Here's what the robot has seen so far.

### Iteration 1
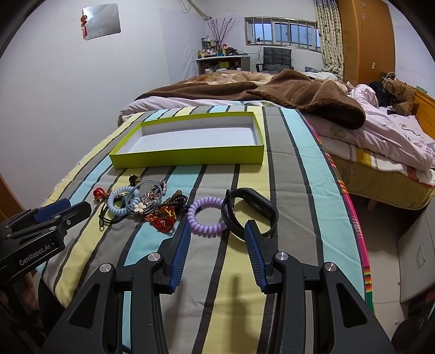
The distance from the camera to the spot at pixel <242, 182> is 9.1 inches.
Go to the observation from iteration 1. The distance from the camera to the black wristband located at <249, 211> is 7.6 inches.

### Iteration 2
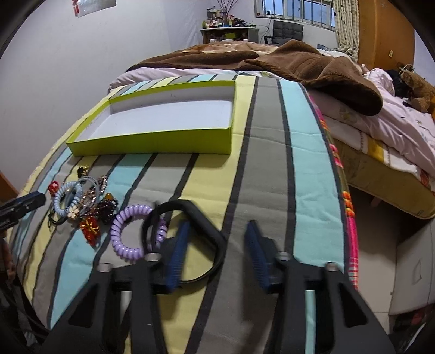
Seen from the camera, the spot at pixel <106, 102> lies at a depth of 10.9 inches.
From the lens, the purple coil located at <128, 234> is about 5.1 inches away.
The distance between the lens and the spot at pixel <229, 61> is 24.0 inches.
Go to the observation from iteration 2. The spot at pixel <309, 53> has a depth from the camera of 17.6 inches.
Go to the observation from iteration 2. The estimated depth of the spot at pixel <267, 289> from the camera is 2.5 inches.
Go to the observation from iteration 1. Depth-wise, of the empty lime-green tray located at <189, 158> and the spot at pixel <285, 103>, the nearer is the empty lime-green tray located at <189, 158>.
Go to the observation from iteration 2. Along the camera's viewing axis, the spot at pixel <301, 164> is 6.2 inches out.
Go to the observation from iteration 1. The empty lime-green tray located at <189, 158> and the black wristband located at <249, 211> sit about 4.9 inches from each other.
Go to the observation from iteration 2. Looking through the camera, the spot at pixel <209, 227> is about 4.5 inches away.
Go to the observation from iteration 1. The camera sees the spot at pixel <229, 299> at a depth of 4.7 inches.
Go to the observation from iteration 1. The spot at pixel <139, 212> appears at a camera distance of 7.4 inches.
